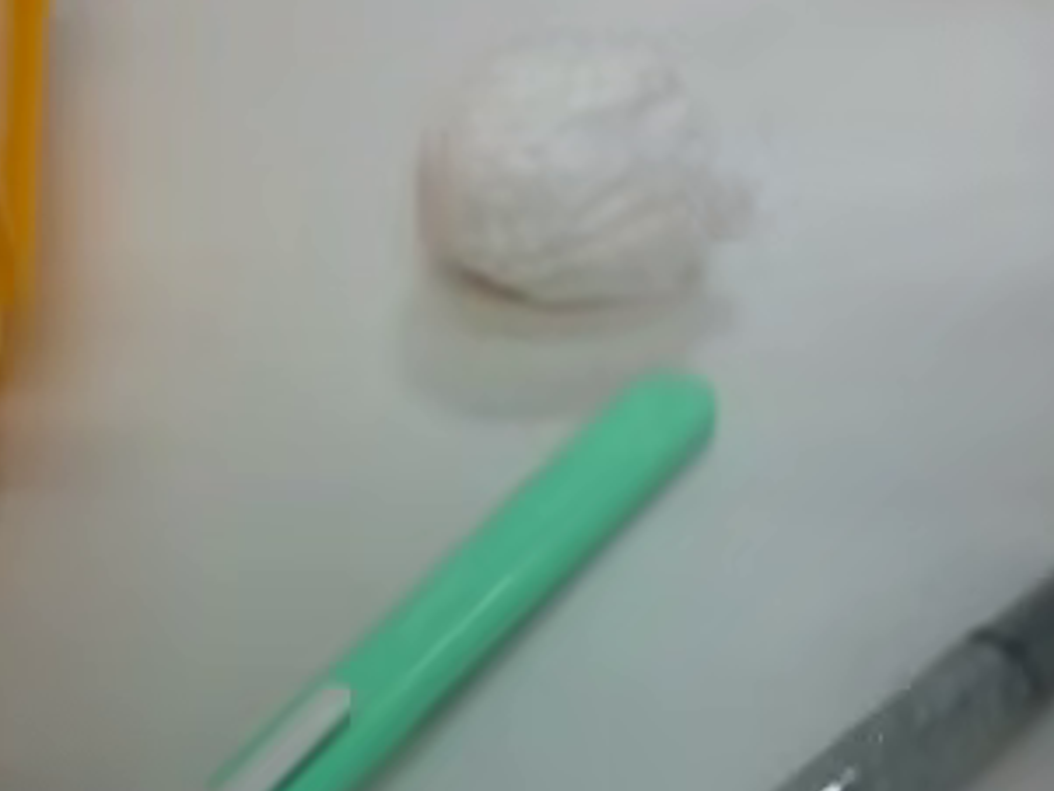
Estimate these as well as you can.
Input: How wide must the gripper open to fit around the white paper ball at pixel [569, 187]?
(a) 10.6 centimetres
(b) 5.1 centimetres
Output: (b)
